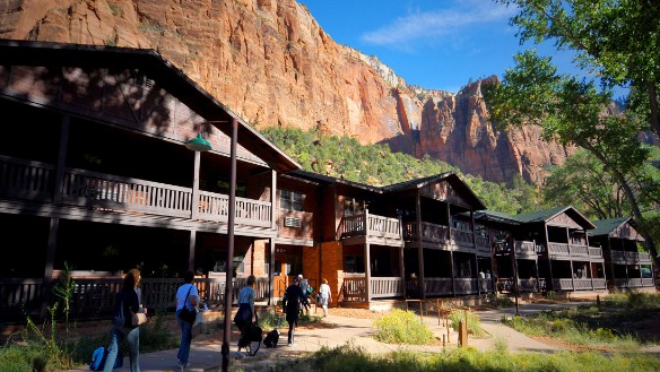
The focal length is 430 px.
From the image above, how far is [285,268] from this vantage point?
2365 centimetres

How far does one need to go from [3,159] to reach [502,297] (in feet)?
95.7

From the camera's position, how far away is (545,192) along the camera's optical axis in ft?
187

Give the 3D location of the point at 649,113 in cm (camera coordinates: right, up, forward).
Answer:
(1767, 400, 2373)

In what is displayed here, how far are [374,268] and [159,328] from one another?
16.0m

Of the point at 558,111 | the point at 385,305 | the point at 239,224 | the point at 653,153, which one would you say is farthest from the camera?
the point at 653,153

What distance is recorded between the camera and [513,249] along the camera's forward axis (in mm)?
33255

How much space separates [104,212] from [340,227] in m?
12.8

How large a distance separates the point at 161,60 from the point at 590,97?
2331cm

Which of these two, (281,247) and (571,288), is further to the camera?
(571,288)

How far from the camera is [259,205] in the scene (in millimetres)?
18661

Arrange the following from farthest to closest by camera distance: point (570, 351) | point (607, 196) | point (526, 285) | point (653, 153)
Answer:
point (607, 196)
point (653, 153)
point (526, 285)
point (570, 351)

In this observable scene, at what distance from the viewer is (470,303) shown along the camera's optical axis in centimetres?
2669

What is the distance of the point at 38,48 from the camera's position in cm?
1280

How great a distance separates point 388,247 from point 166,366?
18.8 m

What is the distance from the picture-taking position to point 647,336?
50.6 feet

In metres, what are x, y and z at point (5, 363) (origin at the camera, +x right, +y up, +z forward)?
(-6.02, -3.28, 7.96)

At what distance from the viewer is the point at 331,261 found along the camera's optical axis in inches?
926

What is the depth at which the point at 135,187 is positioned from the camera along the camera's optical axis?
50.7 ft

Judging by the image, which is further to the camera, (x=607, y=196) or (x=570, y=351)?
(x=607, y=196)

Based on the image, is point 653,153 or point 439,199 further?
point 653,153

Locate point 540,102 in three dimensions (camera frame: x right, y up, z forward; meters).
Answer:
(13.23, 5.25, 26.92)

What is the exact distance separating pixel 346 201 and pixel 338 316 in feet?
23.1
